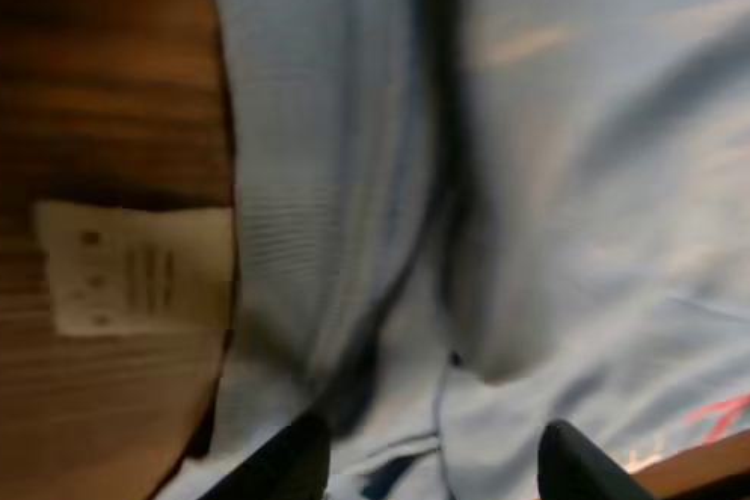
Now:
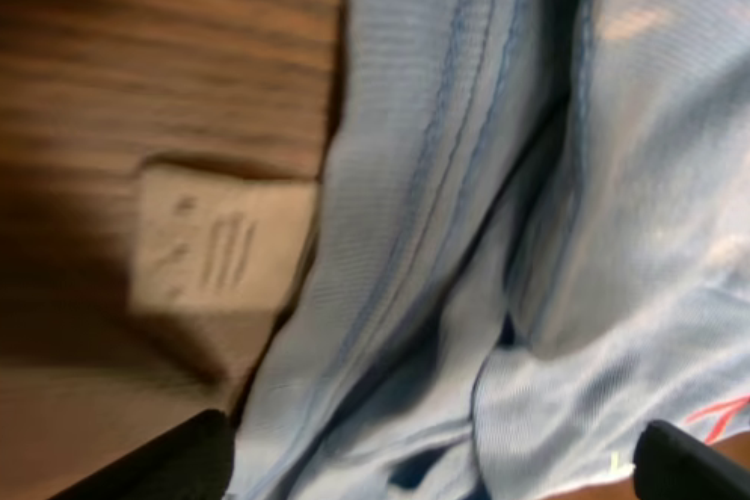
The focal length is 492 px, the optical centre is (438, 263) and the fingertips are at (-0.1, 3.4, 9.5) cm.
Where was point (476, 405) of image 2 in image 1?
[440, 417]
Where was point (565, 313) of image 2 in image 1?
[511, 332]
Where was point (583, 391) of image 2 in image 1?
[553, 402]
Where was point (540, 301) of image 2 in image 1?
[481, 322]
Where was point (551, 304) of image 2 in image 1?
[493, 325]
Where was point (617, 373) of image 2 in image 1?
[588, 384]
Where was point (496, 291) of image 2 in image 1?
[436, 314]
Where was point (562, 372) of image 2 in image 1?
[528, 384]
